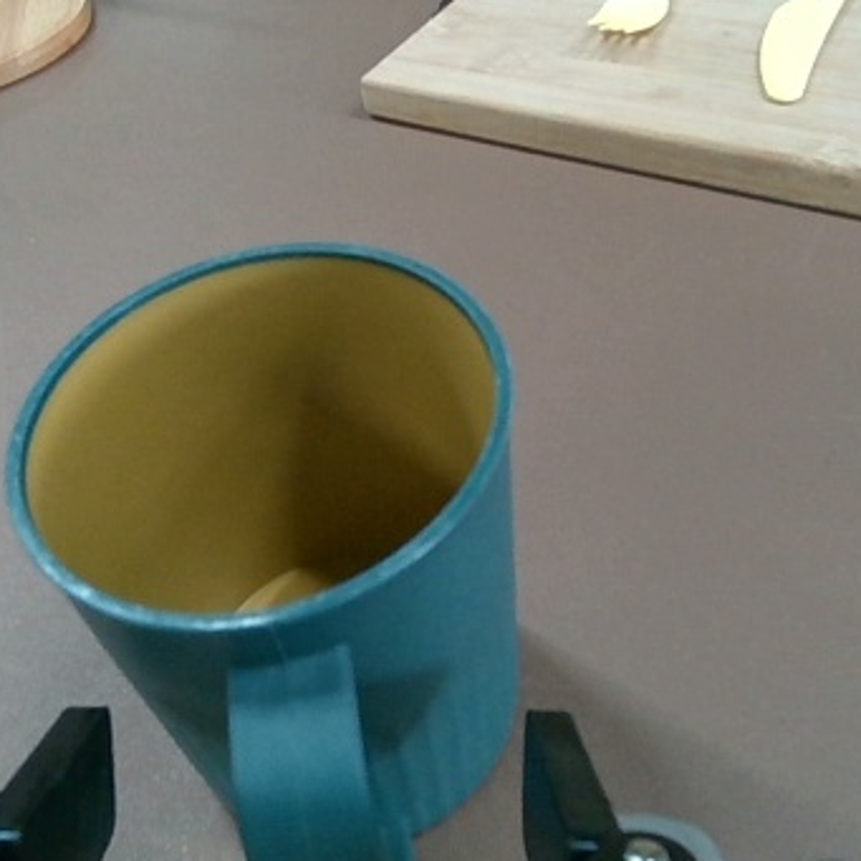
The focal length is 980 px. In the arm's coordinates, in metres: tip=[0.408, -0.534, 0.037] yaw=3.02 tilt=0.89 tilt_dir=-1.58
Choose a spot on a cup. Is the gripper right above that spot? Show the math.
Cup: at (258, 458)
Where the gripper would land: (315, 787)
Gap right in the image ≈ -0.015 m
Gap up in the image ≈ 0.076 m
Image right, in the arm's axes = (cos(yaw), sin(yaw)) = (cos(3.02), sin(3.02)) = (-0.993, 0.121)
Image up, in the arm's axes = (-sin(yaw), cos(yaw)) = (-0.121, -0.993)
Move = gap right × image right + gap up × image up = -0.015 × (-0.993, 0.121) + 0.076 × (-0.121, -0.993) = (0.006, -0.077) m
New position = tip + move = (0.408, -0.534) + (0.006, -0.077) = (0.414, -0.611) m
Length of the move = √(0.006² + (-0.077)²) = 0.077 m
Lined up (within 0.02 m)? 0.077 ≥ 0.02, so no
